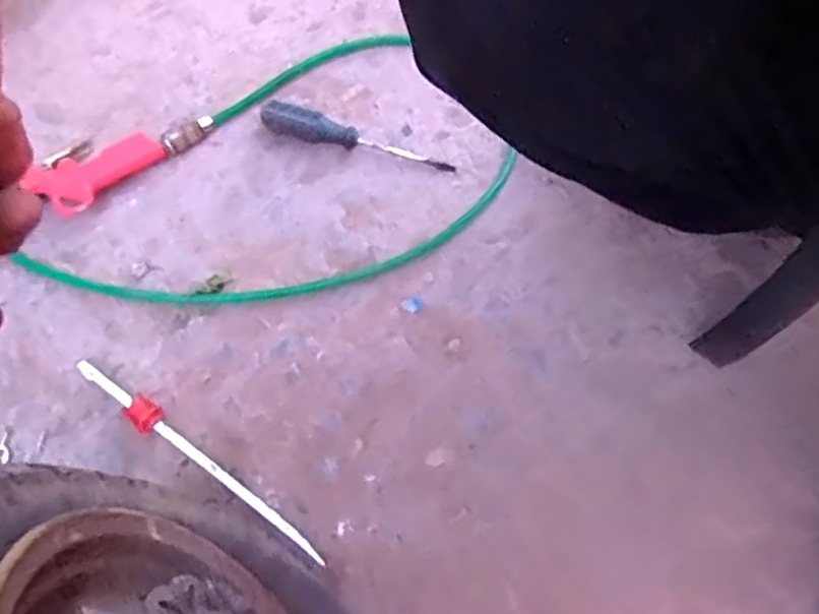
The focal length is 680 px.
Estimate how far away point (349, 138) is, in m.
0.644
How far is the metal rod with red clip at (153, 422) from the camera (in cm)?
55.0
